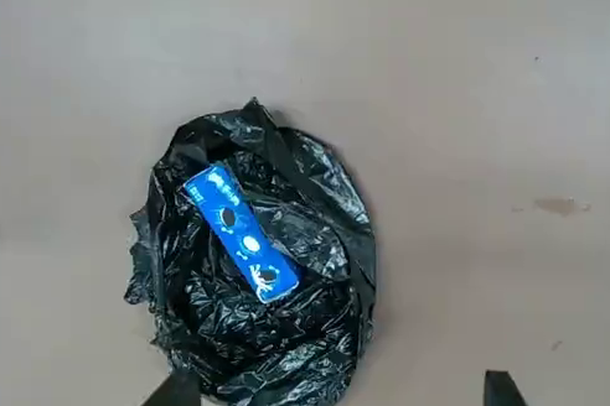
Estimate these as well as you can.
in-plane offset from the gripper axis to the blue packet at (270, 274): 4.7 in to the left, then 2.7 in down
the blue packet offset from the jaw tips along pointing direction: 16.7 in
